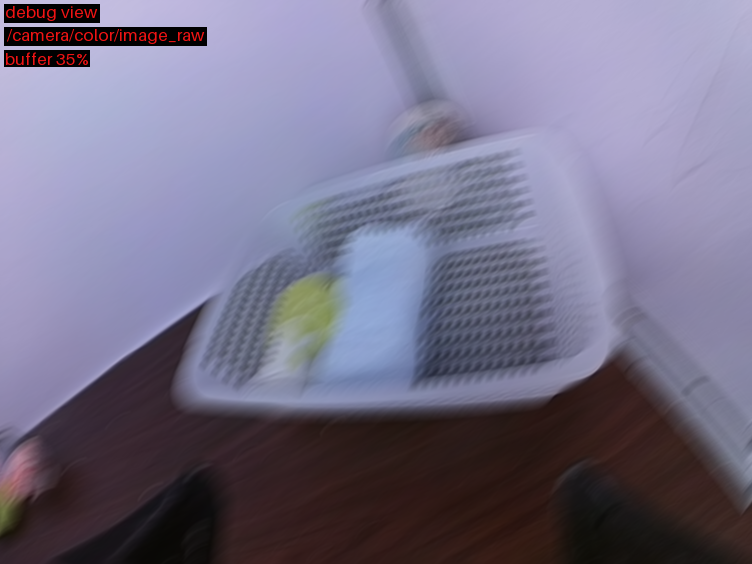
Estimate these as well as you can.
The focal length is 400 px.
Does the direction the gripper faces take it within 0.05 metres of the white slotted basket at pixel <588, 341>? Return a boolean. false
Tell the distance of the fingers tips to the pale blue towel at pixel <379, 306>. 0.252 metres
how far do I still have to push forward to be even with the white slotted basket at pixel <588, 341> 0.116 metres
